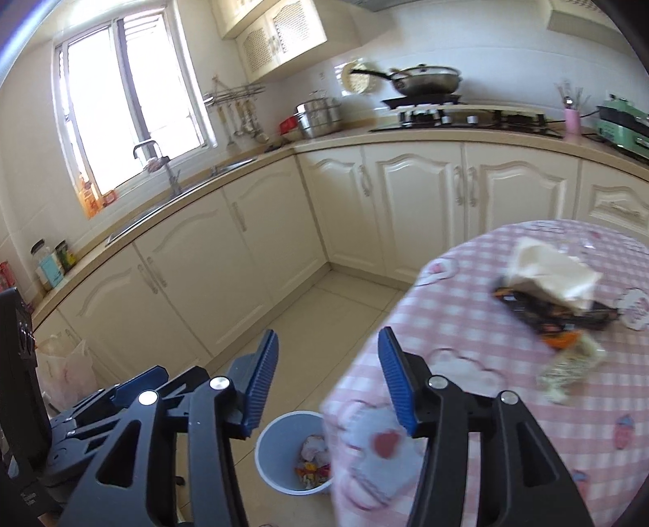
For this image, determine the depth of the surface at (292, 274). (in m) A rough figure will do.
1.35 m

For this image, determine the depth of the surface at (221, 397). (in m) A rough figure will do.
0.07 m

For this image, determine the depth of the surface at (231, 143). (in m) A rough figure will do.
1.46 m

